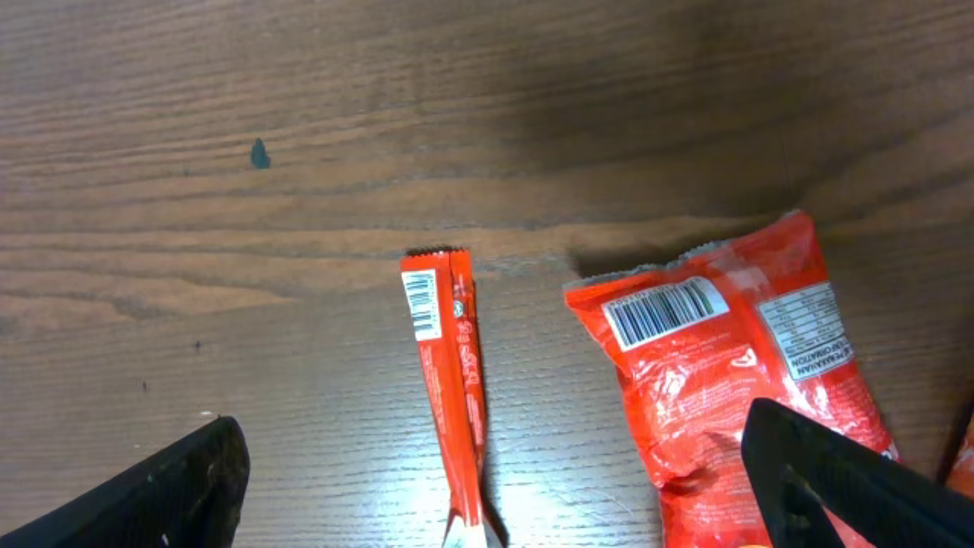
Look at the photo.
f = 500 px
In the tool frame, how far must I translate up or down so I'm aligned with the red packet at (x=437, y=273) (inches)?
down: 1.1
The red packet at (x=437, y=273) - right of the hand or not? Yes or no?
no
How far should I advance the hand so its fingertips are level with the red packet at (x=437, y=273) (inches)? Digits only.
5.6
